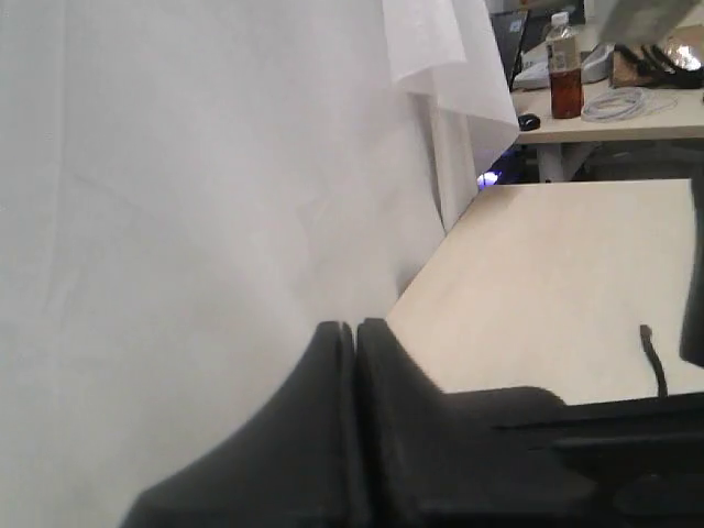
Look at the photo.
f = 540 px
Depth of the surface at column 114, row 129 from the viewer, in cm?
36
Is the surface at column 195, row 420 farther from the camera than the surface at column 691, row 106, or is it the other way around?
surface at column 691, row 106
Is the distance from the camera to the surface at column 392, row 267 smaller than the distance from the camera to the surface at column 88, row 94?
Nope
Where along the depth axis is the surface at column 699, row 120, counting from the camera, in cm?
103
Next, the distance between the surface at column 114, row 129 and the surface at column 123, row 66. (Unit: cm)
4
